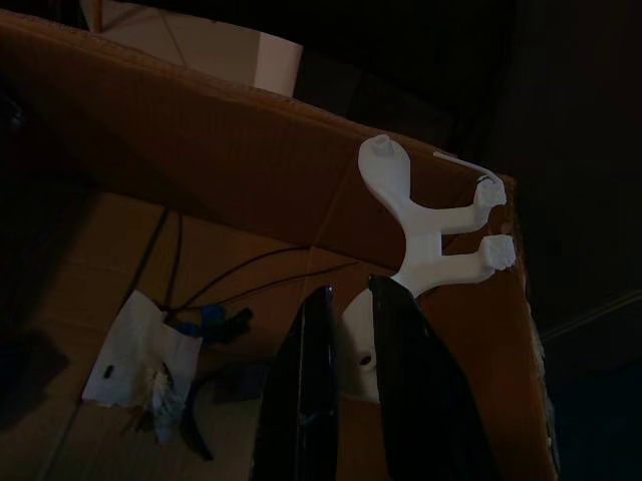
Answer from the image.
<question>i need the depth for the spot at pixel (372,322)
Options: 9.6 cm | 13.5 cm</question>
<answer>9.6 cm</answer>
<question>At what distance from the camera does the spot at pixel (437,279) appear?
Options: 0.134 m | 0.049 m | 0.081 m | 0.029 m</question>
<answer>0.134 m</answer>
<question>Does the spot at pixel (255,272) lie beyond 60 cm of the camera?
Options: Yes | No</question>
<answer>No</answer>
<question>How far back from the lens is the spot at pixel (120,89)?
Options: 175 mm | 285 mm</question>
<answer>285 mm</answer>
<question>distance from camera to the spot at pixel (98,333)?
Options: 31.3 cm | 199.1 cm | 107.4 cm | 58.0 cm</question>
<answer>31.3 cm</answer>
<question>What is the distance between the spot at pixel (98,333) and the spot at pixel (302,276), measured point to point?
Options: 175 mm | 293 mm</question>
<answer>175 mm</answer>
